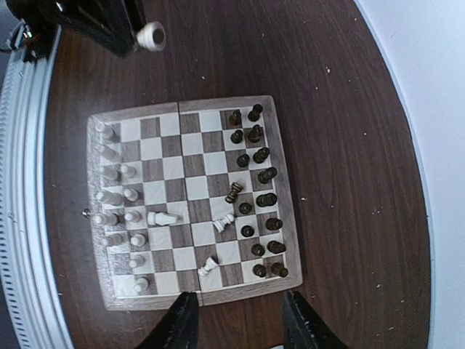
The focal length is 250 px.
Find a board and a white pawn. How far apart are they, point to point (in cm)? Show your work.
Board: at (179, 149), depth ≈ 33.1 cm
White pawn: at (228, 219), depth ≈ 31.4 cm
Gap across the image ≈ 11.4 cm
Depth gap = 33.1 - 31.4 = 1.7 cm
Total distance = sqrt(gap across the image^2 + depth gap^2) = sqrt(11.4^2 + 1.7^2) = 11.5 cm
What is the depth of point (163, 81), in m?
0.373
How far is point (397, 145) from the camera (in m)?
0.418
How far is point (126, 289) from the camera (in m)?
0.287
